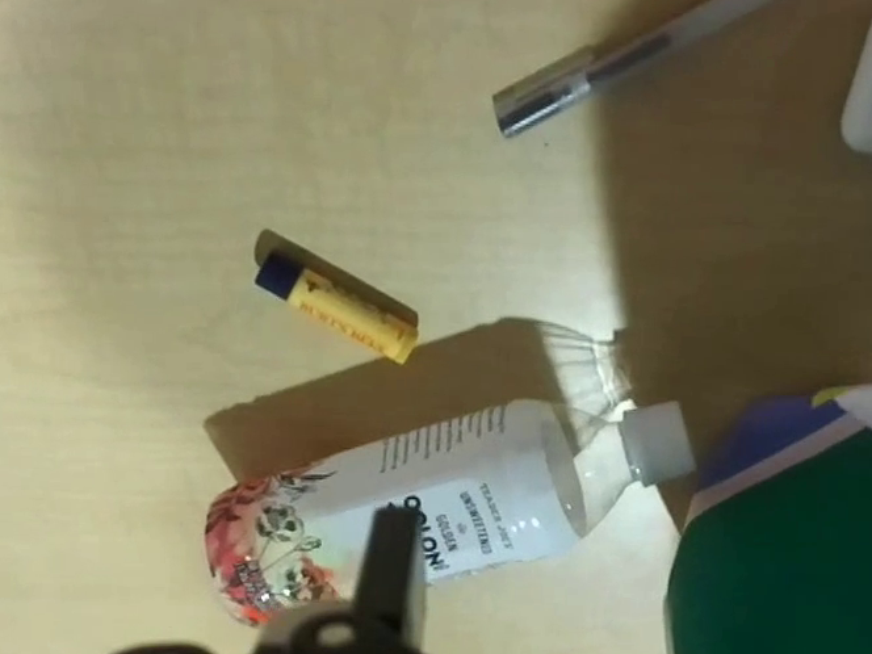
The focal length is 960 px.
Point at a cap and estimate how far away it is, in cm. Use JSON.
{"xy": [650, 426], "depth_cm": 40.8}
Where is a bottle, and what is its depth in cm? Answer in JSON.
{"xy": [510, 491], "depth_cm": 37.2}
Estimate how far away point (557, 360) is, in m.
0.41
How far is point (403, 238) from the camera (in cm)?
38.5
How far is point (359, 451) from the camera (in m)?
0.41
